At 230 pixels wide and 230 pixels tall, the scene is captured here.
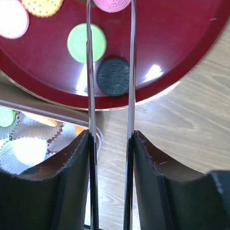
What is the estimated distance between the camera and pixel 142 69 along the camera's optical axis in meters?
0.243

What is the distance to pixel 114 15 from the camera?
22.1cm

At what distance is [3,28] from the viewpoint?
219 mm

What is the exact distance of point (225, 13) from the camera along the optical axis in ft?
0.687

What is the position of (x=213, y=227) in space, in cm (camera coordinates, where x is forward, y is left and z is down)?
(3.7, -1.8, 2.1)

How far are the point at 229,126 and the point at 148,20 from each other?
18.0 cm

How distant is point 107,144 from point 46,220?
228 mm

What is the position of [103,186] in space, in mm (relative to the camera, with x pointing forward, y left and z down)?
(316, 18, 115)

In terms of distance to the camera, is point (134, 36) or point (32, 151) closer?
point (134, 36)

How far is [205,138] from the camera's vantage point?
28.3cm

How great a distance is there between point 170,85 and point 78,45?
0.375ft

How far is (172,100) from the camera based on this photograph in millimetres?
262

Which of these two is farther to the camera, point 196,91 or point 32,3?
point 196,91

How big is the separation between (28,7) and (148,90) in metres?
0.160

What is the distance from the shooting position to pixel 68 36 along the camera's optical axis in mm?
228

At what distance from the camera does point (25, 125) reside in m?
0.255

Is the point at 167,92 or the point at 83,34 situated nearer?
the point at 83,34

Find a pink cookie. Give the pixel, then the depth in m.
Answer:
(111, 0), 0.203 m
